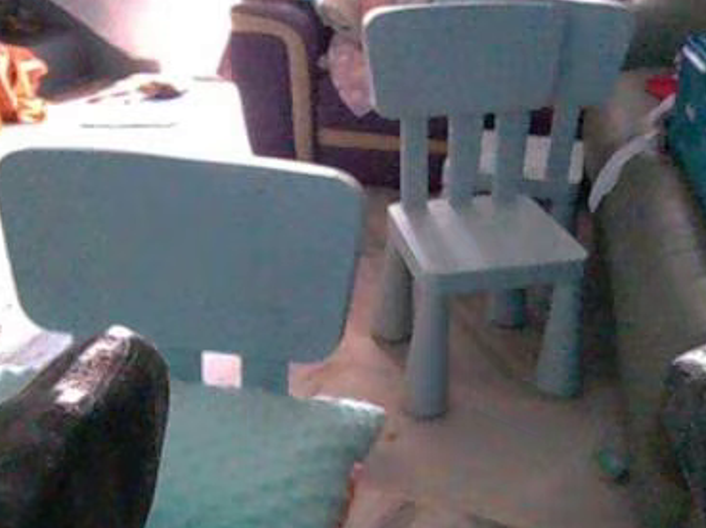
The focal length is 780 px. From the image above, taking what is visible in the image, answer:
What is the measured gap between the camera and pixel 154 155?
74.3cm

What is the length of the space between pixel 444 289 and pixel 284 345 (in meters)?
0.59

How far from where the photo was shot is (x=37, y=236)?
0.79m

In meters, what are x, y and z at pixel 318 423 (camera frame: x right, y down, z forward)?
(-0.031, 0.146, 0.704)

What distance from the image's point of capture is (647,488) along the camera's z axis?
1.02 m

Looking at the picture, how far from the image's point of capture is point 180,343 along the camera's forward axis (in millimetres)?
791

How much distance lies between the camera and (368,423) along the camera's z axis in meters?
0.73

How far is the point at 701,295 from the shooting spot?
0.92 meters

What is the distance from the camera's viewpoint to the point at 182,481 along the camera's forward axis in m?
0.62

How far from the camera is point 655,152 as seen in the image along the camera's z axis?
1.37 metres

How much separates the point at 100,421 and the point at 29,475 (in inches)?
0.41

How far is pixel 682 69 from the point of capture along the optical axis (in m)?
1.27

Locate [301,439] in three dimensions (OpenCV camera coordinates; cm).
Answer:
(-4.5, 15.5, 68.0)

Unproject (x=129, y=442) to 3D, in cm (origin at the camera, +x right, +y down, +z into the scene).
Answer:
(-2.4, 2.0, 8.4)
